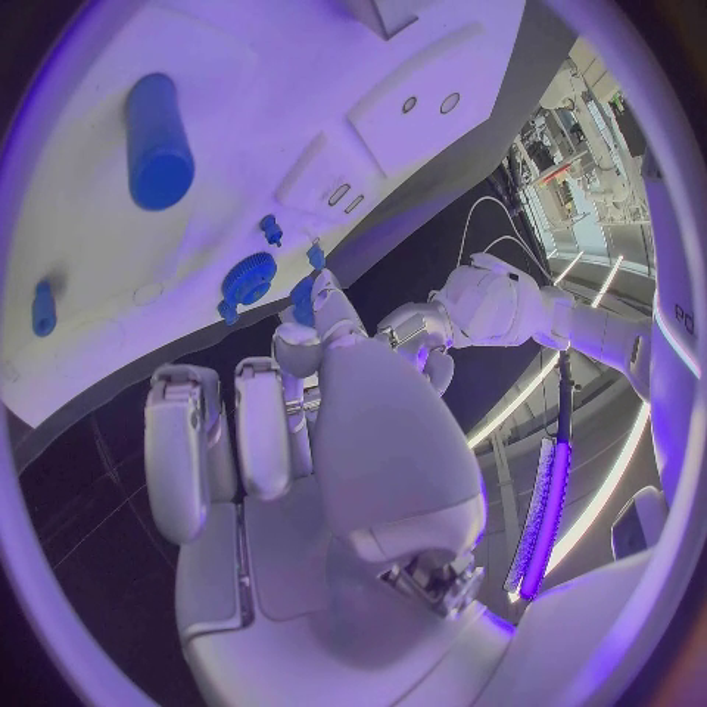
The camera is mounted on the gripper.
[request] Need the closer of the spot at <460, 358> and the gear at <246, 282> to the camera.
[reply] the gear at <246, 282>
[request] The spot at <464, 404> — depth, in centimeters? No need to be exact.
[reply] about 116 cm
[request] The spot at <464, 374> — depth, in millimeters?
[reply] about 1123 mm
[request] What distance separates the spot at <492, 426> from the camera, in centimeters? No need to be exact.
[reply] about 196 cm
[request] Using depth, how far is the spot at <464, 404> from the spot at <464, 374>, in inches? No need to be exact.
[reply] about 7 in
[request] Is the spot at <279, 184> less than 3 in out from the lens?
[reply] no
